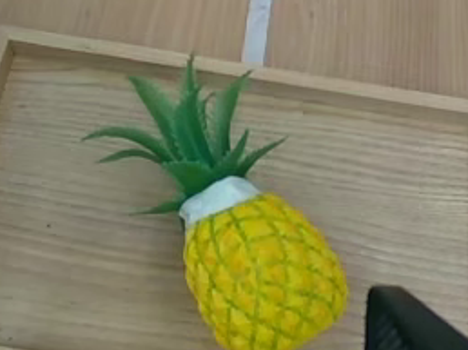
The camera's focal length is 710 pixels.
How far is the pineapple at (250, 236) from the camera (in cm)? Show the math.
Real size ≈ 12.3 cm
Edge pixels: (150, 82), (314, 334)
Apparent size = sqrt((314 - 150)^2 + (334 - 82)^2) = 301 px
Distance from the camera = focal length * real size / apparent size = 710 * 12.3 / 301 = 29.0 cm
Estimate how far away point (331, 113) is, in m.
0.361
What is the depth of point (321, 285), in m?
0.270
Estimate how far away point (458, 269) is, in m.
0.331
